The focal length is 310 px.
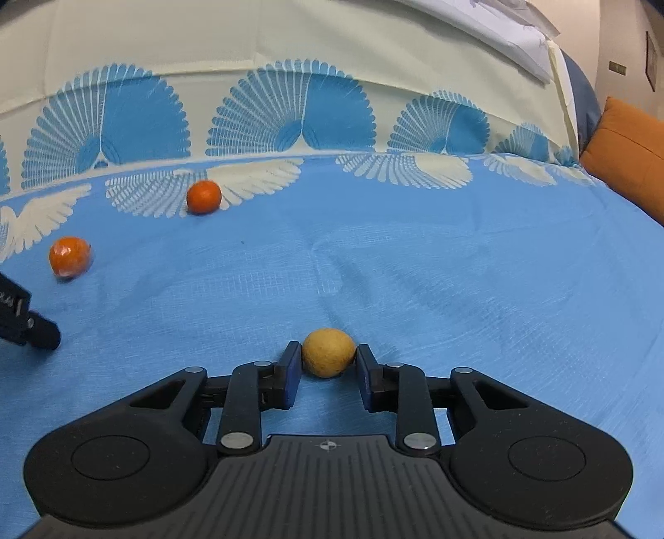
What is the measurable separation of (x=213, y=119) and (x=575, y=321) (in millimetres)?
482

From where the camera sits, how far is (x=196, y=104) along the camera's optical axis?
1.156 ft

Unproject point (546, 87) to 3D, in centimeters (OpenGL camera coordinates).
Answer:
(61.4, 53.9, -59.3)

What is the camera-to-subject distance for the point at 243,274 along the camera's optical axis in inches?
8.45

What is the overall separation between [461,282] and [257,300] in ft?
0.498

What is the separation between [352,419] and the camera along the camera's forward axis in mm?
136

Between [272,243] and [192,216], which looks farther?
[192,216]

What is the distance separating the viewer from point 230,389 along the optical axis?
0.080 metres

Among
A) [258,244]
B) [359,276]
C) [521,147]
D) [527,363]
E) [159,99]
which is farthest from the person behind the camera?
[521,147]

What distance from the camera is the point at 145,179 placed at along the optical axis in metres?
0.339

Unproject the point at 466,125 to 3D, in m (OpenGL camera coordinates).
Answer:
(0.279, 0.312, -0.536)

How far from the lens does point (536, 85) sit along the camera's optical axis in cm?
57.3

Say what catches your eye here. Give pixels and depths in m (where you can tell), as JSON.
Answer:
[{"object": "orange cushion", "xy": [631, 157]}, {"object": "round yellow-brown fruit", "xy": [328, 353], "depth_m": 0.135}]

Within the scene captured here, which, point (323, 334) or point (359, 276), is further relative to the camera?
point (359, 276)

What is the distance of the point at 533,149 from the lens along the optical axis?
63.2 cm

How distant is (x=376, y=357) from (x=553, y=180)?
63.8 cm

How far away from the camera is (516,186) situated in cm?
44.6

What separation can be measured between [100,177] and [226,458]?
44.3cm
